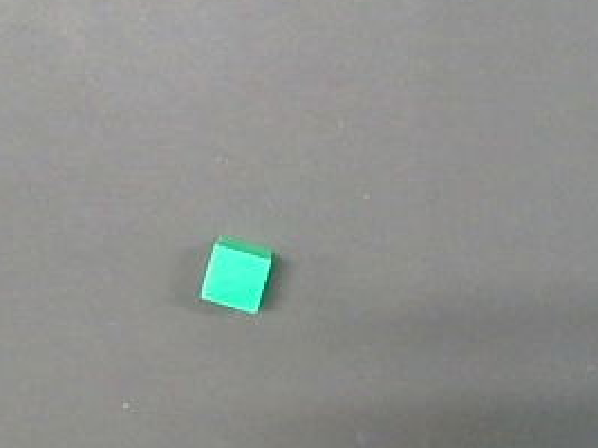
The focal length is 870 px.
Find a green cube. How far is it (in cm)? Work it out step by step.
Location: (236, 276)
Endpoints: (228, 305), (246, 242)
Apparent size = √((246 − 228)² + (305 − 242)²) = 66 px
Actual size ≈ 4.0 cm
Distance from the camera = focal length × actual size ÷ apparent size = 870 × 4.0 ÷ 66 = 52.7 cm
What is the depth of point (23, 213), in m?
0.56
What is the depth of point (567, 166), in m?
0.54
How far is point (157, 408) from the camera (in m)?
0.59
